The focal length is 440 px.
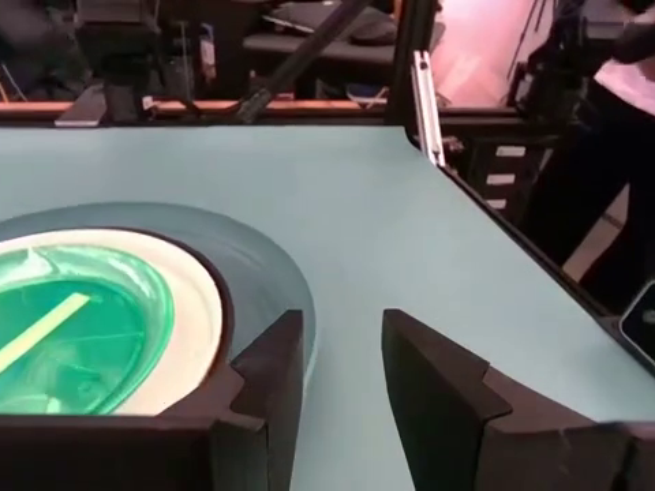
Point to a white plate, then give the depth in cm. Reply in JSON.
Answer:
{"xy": [202, 307], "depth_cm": 24.0}

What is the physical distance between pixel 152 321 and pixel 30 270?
8.6 centimetres

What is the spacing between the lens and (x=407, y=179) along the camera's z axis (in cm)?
49.1

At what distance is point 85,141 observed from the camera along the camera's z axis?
505 mm

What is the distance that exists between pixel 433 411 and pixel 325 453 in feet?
0.52

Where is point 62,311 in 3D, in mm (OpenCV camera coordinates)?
(-150, 37, 238)

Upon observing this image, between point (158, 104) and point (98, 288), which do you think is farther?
point (158, 104)

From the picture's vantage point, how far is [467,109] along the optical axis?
67.6cm

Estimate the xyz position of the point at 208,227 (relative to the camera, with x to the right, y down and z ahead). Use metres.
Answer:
(-0.084, -0.013, 0.307)

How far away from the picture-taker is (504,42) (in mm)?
2981

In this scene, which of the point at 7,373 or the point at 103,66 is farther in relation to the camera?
the point at 103,66

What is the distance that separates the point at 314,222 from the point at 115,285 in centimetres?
18.8

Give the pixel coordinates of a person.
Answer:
[651,124]

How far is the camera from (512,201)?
0.72 metres

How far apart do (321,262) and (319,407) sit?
13.2 centimetres

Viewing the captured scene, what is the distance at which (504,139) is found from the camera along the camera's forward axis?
65.6 centimetres

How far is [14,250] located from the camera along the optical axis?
0.25 metres

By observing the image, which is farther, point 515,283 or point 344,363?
point 515,283

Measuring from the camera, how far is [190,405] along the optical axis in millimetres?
60
